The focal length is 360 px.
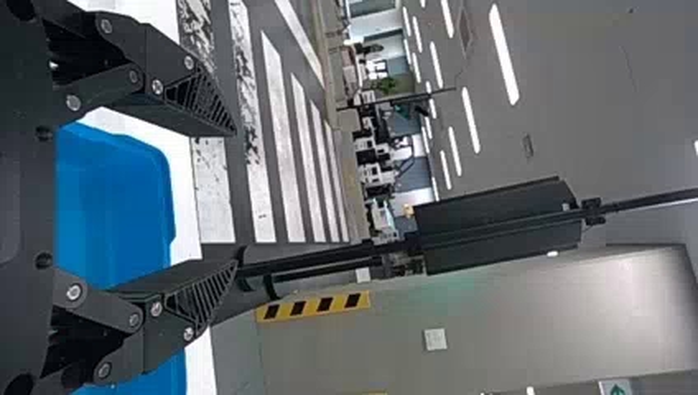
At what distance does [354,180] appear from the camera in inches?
307.27

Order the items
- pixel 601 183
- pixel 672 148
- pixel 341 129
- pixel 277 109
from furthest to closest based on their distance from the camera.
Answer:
pixel 341 129 > pixel 277 109 > pixel 601 183 > pixel 672 148

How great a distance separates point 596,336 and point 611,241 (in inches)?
41.85

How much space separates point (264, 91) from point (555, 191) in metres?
2.730

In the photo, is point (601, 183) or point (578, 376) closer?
point (578, 376)

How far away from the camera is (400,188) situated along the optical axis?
9811 millimetres

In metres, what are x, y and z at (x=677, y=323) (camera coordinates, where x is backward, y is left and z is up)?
(-2.040, -1.852, -0.734)

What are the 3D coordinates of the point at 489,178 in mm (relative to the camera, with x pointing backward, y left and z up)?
(-6359, -2406, 308)

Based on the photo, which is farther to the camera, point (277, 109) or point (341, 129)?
point (341, 129)

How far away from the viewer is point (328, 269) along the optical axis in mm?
2816

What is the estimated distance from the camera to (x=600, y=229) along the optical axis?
2976mm

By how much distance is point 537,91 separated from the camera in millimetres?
3733

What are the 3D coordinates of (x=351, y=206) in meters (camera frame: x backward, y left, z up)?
(-7.729, 0.068, -0.231)

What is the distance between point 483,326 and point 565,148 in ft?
6.727

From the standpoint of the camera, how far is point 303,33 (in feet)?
19.533

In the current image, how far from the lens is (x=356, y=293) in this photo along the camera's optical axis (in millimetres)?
2369

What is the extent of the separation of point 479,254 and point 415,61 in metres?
7.838

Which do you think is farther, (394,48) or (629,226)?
(394,48)

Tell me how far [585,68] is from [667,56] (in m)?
0.829

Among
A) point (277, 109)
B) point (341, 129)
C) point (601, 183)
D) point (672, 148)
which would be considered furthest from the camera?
point (341, 129)

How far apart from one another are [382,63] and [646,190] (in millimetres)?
7252

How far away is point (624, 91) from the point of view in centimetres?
236.3

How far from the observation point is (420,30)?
8.395 m
